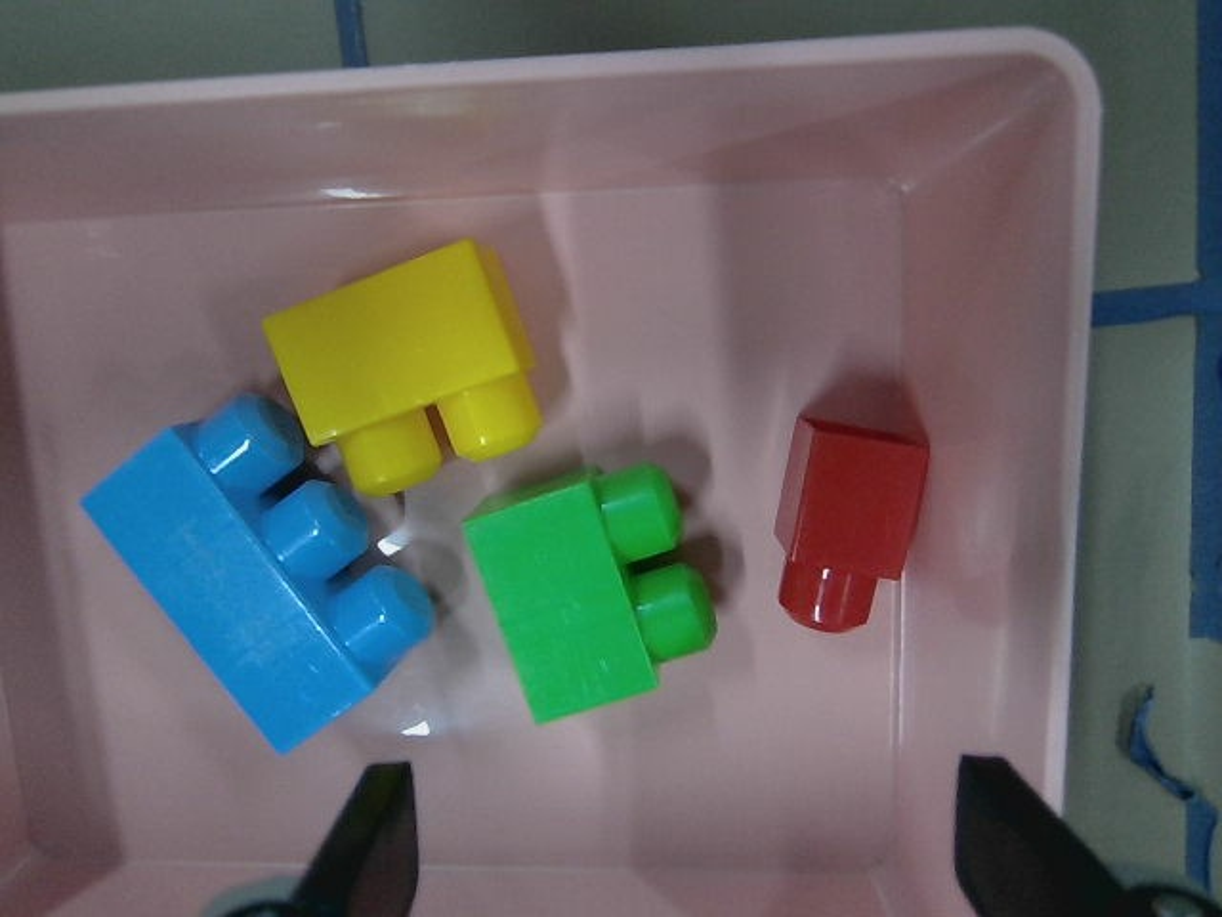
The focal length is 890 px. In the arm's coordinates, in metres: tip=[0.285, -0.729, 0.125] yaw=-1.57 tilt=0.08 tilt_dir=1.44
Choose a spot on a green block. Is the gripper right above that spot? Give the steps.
Green block: at (592, 621)
Spot straight below the gripper: (684, 629)
Offset right in the picture ~ -0.026 m
Offset up in the picture ~ 0.004 m
Picture right, in the arm's axes = (cos(yaw), sin(yaw)) = (cos(-1.57), sin(-1.57)) = (0.001, -1.000)
Picture up, in the arm's axes = (-sin(yaw), cos(yaw)) = (1.000, 0.001)
Move = offset right * picture right + offset up * picture up = -0.026 * (0.001, -1.000) + 0.004 * (1.000, 0.001) = (0.004, 0.026) m
New position = tip + move = (0.285, -0.729) + (0.004, 0.026) = (0.289, -0.703) m
Length of the move = sqrt(0.004**2 + 0.026**2) = 0.026 m
Lined up (within 0.02 m)? 0.026 >= 0.02, so no
